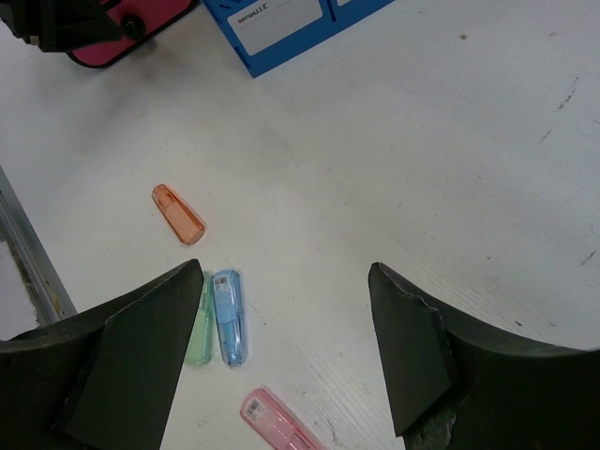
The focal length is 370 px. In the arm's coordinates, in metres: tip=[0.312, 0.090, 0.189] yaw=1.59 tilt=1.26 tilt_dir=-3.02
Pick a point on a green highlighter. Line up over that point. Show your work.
Green highlighter: at (199, 353)
Spot straight below the gripper: (354, 320)
Gap right in the image ≈ -0.138 m
Gap up in the image ≈ -0.026 m
Image right, in the arm's axes = (cos(yaw), sin(yaw)) = (cos(1.59), sin(1.59)) = (-0.019, 1.000)
Image up, in the arm's axes = (-sin(yaw), cos(yaw)) = (-1.000, -0.019)
Move = gap right * image right + gap up * image up = -0.138 * (-0.019, 1.000) + (-0.026) * (-1.000, -0.019) = (0.029, -0.138) m
New position = tip + move = (0.312, 0.090) + (0.029, -0.138) = (0.341, -0.048) m
Distance to move = sqrt(0.029^2 + (-0.138)^2) = 0.141 m
Lined up before moving (within 0.02 m)? 0.141 >= 0.02, so no
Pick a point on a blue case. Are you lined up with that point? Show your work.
Blue case: at (267, 32)
Spot straight below the gripper: (354, 320)
Gap right in the image ≈ -0.066 m
Gap up in the image ≈ 0.281 m
Image right, in the arm's axes = (cos(yaw), sin(yaw)) = (cos(1.59), sin(1.59)) = (-0.019, 1.000)
Image up, in the arm's axes = (-sin(yaw), cos(yaw)) = (-1.000, -0.019)
Move = gap right * image right + gap up * image up = -0.066 * (-0.019, 1.000) + 0.281 * (-1.000, -0.019) = (-0.280, -0.071) m
New position = tip + move = (0.312, 0.090) + (-0.280, -0.071) = (0.032, 0.019) m
Distance to move = sqrt((-0.280)^2 + (-0.071)^2) = 0.289 m
Lined up (within 0.02 m)? 0.289 >= 0.02, so no
